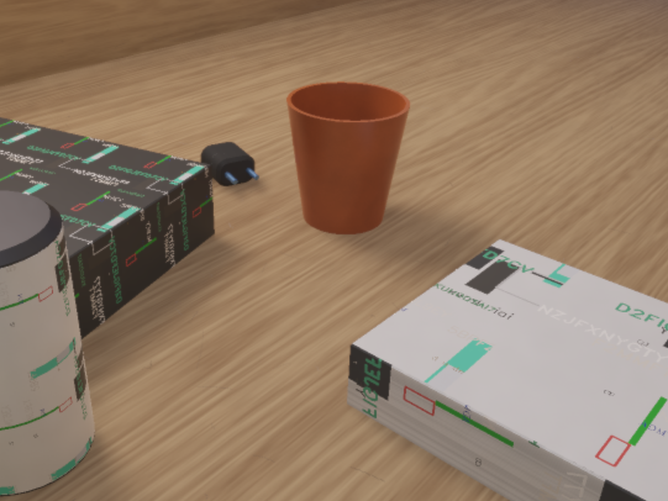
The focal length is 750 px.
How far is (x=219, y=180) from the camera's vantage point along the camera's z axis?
609mm

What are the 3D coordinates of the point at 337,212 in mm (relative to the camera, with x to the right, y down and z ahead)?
(3, -27, 541)

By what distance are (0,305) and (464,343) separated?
8.46 inches

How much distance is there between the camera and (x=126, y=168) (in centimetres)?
50.7

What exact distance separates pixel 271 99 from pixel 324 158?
317 millimetres

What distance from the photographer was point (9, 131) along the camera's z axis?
557mm

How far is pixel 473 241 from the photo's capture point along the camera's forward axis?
55.1 cm

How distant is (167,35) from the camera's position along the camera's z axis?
3.182ft

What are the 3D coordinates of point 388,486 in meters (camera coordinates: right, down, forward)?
(0.025, 0.108, 0.346)

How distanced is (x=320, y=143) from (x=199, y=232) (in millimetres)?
105

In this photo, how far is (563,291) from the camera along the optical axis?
422 mm

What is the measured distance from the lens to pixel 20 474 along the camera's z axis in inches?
12.73

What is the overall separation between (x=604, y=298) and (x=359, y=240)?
186 millimetres

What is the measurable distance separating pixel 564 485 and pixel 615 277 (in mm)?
234

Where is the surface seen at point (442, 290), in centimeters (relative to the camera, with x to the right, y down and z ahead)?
(6.0, 2.2, 41.9)

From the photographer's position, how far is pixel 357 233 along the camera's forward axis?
0.55m

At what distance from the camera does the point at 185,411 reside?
38.4 cm

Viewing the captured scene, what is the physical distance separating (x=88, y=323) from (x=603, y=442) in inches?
11.09
